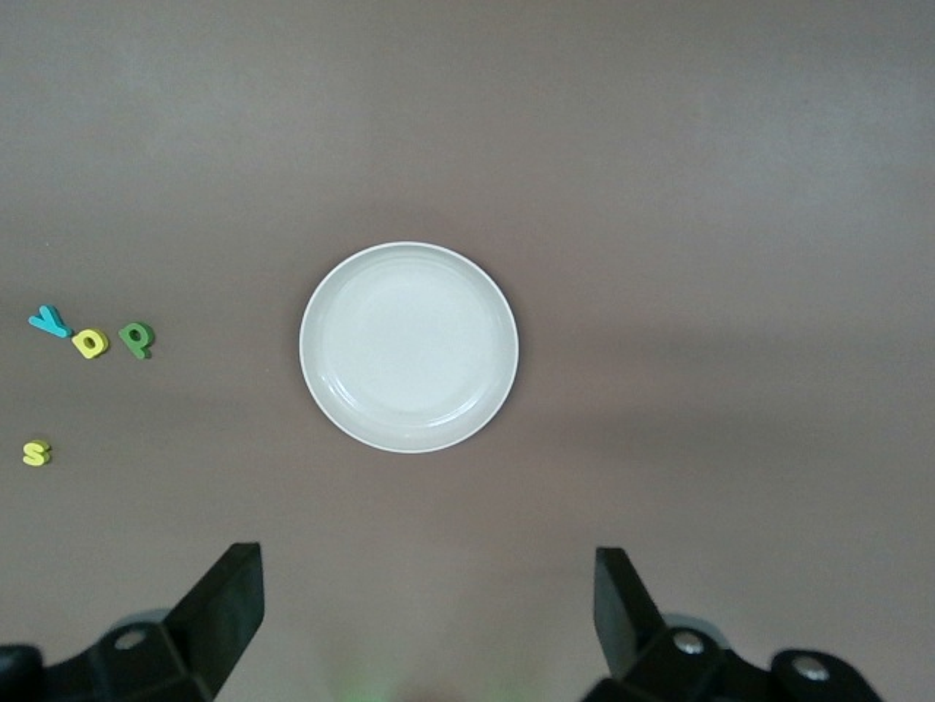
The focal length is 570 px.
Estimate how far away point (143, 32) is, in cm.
46.7
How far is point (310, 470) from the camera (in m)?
0.57
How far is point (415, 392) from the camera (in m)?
0.55
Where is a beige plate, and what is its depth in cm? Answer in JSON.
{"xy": [411, 347], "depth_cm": 53.6}
